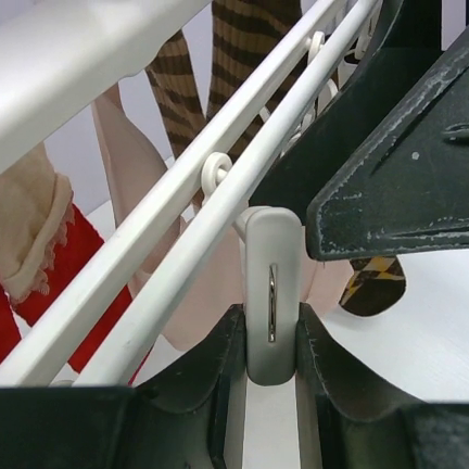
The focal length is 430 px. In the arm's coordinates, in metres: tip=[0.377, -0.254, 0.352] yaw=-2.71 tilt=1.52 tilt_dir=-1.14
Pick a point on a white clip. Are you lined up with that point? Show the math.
White clip: pixel (270, 232)
Spot straight below the gripper: (271, 315)
Gap right in the image ≈ 0.001 m
Gap up in the image ≈ -0.002 m
Image right, in the arm's axes = (cos(yaw), sin(yaw)) = (cos(-2.71), sin(-2.71)) = (-0.908, -0.418)
Image up, in the arm's axes = (-sin(yaw), cos(yaw)) = (0.418, -0.908)
Move = gap right × image right + gap up × image up = 0.001 × (-0.908, -0.418) + (-0.002) × (0.418, -0.908) = (-0.002, 0.001) m
New position = tip + move = (0.377, -0.254) + (-0.002, 0.001) = (0.375, -0.253) m
Distance to move = √((-0.002)² + 0.001²) = 0.002 m
Lined up (within 0.02 m)? 0.002 < 0.02, so yes
